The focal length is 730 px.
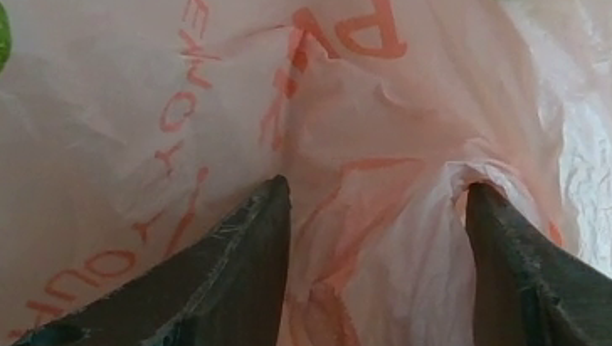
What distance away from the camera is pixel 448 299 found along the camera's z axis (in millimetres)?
139

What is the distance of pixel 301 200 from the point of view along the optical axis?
0.501ft

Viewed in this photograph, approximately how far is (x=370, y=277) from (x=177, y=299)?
0.057m

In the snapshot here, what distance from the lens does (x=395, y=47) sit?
0.490ft

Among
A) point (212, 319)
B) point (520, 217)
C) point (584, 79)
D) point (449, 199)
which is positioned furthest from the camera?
point (584, 79)

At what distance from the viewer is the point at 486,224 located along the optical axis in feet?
0.393

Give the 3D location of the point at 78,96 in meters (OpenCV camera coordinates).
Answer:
(-0.042, -0.014, 0.138)

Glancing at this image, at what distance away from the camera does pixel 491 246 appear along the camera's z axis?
0.369 feet

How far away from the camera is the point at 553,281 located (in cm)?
9.2

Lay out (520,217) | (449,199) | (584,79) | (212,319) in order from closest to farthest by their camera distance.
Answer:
(212,319) → (520,217) → (449,199) → (584,79)

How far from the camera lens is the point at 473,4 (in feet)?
0.499

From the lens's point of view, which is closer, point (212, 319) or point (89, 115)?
point (212, 319)

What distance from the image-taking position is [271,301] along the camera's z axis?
0.406 feet

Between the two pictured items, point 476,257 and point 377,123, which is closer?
point 476,257

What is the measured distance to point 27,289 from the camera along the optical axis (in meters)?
0.145

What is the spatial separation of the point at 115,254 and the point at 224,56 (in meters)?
0.044

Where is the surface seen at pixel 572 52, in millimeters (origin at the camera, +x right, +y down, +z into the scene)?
(63, -28, 164)

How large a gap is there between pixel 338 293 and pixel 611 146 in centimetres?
7.7

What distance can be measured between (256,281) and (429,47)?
0.068 m

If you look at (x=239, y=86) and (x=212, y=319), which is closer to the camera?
(x=212, y=319)

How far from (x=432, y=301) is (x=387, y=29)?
2.19 inches

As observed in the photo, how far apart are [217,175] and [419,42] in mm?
50

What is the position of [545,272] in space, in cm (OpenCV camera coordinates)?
(3.2, 1.3, 9.5)
